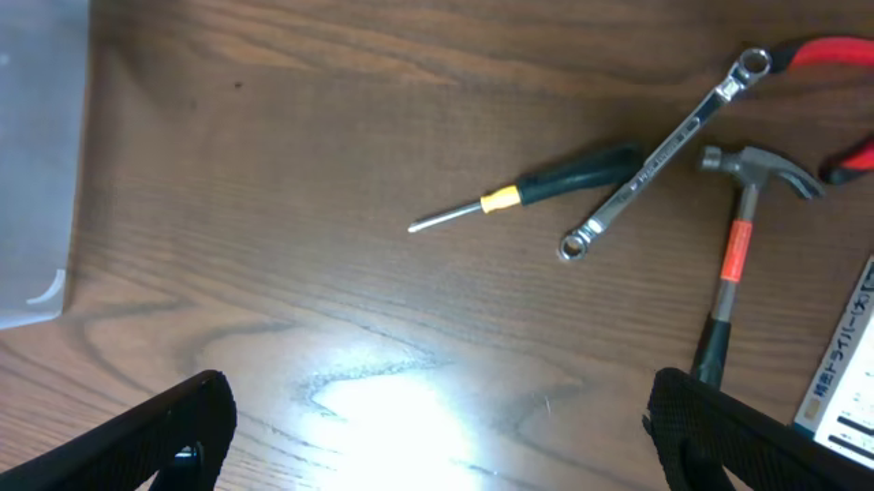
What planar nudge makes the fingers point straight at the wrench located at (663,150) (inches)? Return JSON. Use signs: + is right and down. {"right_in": 5.4, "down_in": -0.5}
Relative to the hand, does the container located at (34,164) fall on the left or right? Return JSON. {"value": "left"}
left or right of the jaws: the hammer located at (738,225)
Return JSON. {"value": "right"}
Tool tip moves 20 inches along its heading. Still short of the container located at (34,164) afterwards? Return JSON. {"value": false}
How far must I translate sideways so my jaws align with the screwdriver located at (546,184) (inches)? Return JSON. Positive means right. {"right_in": 2.7}
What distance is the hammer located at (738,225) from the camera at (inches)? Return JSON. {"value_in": 10.0}
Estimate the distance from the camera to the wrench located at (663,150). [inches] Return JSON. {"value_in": 10.4}
